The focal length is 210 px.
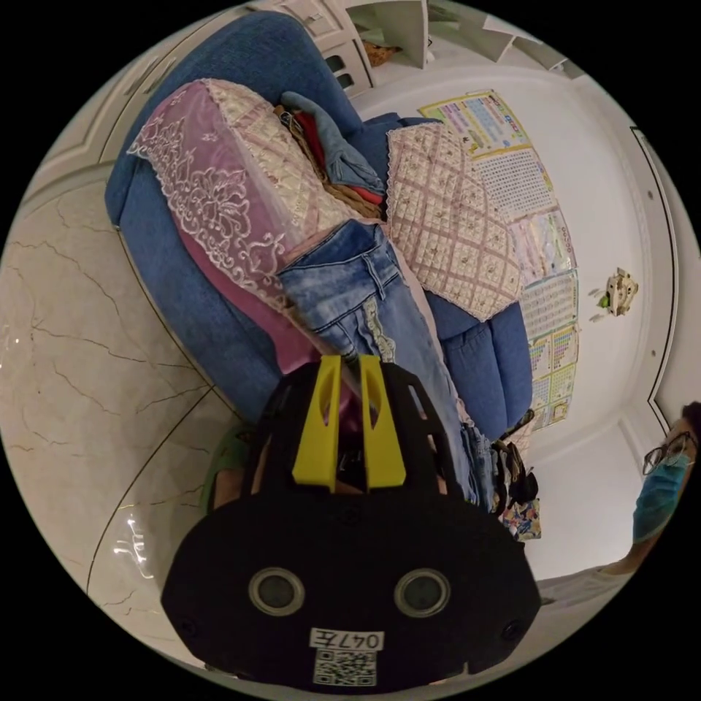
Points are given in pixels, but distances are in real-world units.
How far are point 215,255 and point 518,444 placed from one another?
2.096m

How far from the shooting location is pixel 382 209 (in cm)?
64.9

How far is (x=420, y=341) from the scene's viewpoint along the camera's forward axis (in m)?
0.365

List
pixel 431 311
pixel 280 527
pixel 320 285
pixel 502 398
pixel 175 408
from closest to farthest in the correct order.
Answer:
pixel 280 527, pixel 320 285, pixel 175 408, pixel 431 311, pixel 502 398

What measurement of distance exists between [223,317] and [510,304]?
1.170 meters

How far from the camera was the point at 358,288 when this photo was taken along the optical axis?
0.241 meters

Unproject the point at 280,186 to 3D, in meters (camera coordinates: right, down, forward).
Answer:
(-0.095, -0.217, 0.201)

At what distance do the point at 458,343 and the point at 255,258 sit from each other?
0.961 meters

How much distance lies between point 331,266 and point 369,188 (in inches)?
20.01

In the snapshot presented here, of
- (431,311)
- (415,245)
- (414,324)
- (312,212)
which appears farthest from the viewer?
(431,311)

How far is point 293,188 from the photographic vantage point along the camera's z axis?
8.54 inches

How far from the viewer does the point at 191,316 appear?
349mm

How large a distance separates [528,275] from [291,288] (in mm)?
1559

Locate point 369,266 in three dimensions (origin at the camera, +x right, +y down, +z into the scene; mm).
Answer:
(21, -123, 269)

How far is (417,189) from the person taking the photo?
23.92 inches

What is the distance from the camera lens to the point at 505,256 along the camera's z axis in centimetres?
72.5

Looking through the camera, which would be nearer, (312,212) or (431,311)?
(312,212)

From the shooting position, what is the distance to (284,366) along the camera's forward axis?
0.882 feet

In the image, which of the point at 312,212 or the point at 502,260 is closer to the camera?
the point at 312,212

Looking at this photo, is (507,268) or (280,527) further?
(507,268)

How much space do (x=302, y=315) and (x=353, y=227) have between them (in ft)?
0.663

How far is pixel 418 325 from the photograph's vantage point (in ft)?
1.208

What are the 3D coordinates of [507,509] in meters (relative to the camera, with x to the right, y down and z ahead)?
(0.883, 0.886, 0.792)
